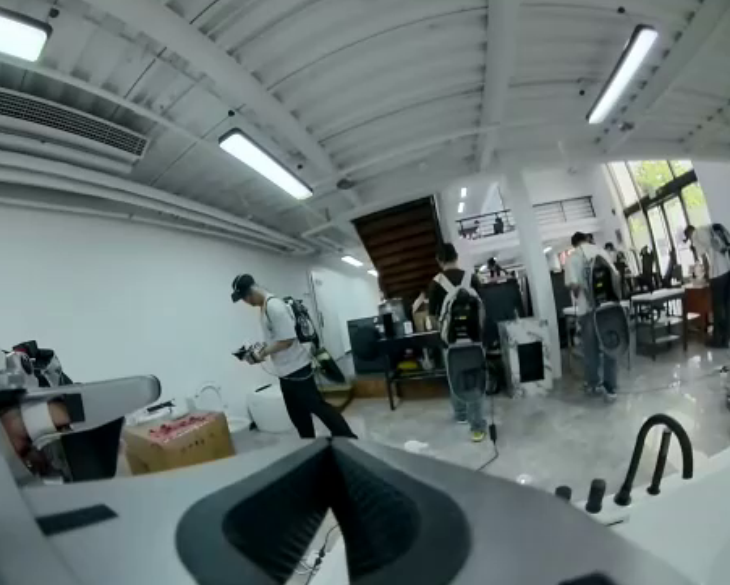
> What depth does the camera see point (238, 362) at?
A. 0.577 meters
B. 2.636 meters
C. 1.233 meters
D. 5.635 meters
B
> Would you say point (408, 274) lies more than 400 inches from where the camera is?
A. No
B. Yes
A
